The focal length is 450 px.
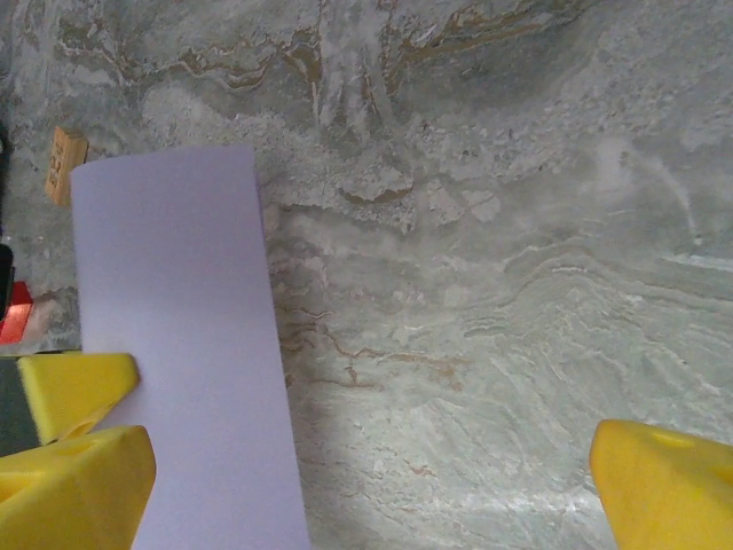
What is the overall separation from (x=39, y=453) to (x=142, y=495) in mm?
22

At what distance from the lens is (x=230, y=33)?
256 millimetres

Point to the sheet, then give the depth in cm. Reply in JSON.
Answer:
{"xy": [182, 344], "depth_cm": 18.7}

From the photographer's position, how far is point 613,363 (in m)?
0.153

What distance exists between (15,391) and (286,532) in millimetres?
122

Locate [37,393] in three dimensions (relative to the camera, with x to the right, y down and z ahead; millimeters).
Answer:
(-123, 44, 164)

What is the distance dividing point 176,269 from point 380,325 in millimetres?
93

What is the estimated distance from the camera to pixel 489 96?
0.172m

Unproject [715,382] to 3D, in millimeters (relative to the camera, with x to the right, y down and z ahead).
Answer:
(108, 33, 137)

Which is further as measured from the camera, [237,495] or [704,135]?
[237,495]

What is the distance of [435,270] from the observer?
190mm

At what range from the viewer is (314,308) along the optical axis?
231 mm

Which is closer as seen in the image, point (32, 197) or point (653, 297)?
point (653, 297)

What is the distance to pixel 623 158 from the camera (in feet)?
0.484

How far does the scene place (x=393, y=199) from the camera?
7.87 inches

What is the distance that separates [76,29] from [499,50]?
370 mm

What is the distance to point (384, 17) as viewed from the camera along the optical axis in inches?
7.75

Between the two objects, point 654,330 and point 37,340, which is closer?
point 654,330
